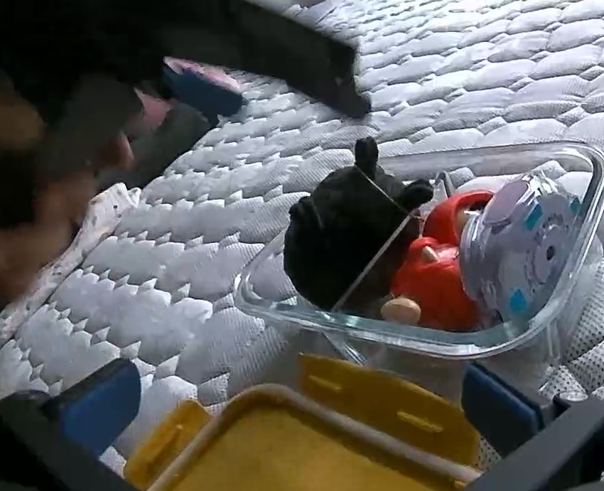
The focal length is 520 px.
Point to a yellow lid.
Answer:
(298, 459)

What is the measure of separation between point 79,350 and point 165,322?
122 mm

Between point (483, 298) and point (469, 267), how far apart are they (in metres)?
0.014

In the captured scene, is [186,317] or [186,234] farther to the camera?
[186,234]

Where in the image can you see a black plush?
[340,230]

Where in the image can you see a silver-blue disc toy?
[533, 246]

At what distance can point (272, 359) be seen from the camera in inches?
12.47

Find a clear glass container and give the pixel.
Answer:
(600, 174)

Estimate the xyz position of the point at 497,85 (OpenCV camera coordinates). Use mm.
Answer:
(182, -149, 455)

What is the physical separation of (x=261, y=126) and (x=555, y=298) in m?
0.628

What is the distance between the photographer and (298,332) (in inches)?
12.72

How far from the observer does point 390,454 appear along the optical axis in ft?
0.702

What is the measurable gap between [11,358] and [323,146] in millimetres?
460

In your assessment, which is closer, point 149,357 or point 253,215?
point 149,357

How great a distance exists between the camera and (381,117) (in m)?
0.536

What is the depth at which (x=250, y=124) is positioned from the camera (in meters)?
0.807

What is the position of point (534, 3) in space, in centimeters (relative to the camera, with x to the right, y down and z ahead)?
(29.8, -30.7, 57.9)

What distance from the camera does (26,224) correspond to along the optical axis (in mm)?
166

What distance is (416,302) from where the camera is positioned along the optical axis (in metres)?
0.240

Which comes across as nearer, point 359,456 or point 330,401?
point 359,456

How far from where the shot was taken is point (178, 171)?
819mm
